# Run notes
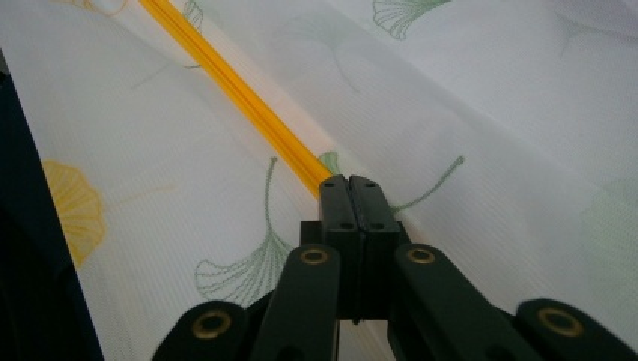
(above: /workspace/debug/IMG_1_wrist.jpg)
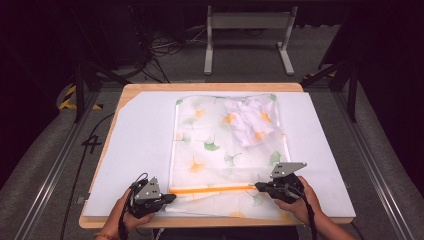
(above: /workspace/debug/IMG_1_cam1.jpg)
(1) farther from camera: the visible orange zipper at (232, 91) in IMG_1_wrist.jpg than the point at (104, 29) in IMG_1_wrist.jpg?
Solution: No
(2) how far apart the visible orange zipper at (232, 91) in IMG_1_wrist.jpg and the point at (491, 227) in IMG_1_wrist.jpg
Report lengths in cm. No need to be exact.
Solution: 13 centimetres
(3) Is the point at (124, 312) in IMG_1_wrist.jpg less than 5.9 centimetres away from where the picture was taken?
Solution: No
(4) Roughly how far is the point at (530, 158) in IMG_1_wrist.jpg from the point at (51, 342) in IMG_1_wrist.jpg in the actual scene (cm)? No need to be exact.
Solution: 20 centimetres
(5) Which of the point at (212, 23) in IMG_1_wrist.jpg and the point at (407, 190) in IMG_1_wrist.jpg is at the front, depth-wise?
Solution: The point at (407, 190) in IMG_1_wrist.jpg
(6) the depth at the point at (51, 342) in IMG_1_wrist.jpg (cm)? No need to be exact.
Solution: 12 centimetres
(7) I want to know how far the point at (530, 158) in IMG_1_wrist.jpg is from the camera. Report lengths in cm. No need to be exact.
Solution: 13 centimetres
